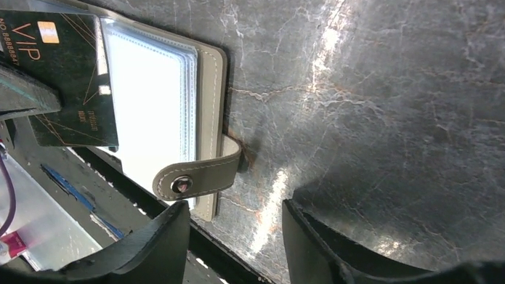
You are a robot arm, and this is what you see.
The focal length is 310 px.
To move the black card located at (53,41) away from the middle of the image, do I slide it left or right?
left
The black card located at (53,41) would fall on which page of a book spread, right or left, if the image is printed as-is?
left
